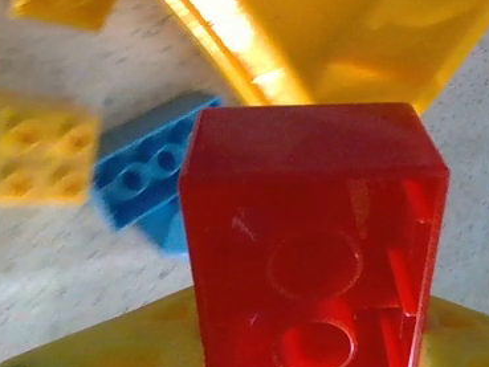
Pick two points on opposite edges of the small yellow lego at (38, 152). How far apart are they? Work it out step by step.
Real size: about 3.5 cm
Endpoints: (34, 205), (44, 99)
Size in pixels = sqrt((44 - 34)^2 + (205 - 99)^2) = 106 px
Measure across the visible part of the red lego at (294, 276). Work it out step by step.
Real size: about 3.3 cm
Endpoints: (194, 276), (431, 276)
Size in pixels = 431 - 194 = 237 px
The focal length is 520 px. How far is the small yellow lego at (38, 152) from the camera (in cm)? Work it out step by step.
Distance = focal length * real size / size in pixels = 520 * 3.5 / 106 = 17.2 cm
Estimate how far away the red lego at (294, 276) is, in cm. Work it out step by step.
Distance = focal length * real size / size in pixels = 520 * 3.3 / 237 = 7.2 cm
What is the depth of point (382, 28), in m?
0.26
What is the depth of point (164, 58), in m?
0.23
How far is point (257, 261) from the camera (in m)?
0.07
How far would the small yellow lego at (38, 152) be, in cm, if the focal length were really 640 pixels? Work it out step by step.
Distance = focal length * real size / size in pixels = 640 * 3.5 / 106 = 21.1 cm
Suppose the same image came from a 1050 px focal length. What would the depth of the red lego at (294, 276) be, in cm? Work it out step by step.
Distance = focal length * real size / size in pixels = 1050 * 3.3 / 237 = 14.6 cm
